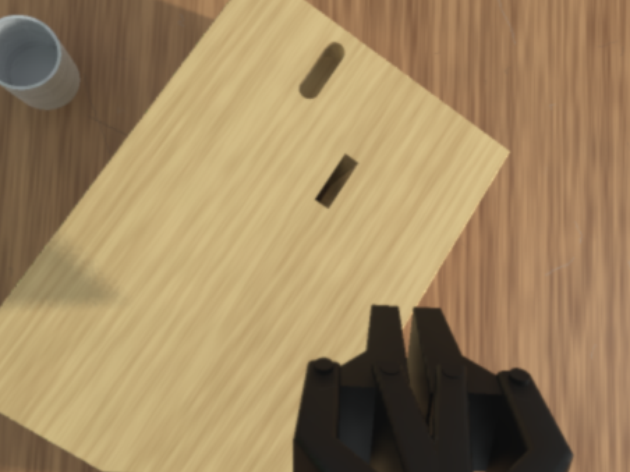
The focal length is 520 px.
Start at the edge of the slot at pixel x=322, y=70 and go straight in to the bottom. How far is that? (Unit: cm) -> 1.4
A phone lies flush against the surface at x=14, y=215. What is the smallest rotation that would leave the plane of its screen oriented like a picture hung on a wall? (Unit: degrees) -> 90
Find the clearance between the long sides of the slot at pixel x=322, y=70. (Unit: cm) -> 0.8
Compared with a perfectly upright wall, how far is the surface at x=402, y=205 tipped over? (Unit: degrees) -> 90
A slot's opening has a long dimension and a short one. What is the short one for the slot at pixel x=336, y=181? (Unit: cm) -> 0.7
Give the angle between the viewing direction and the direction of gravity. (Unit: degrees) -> 10
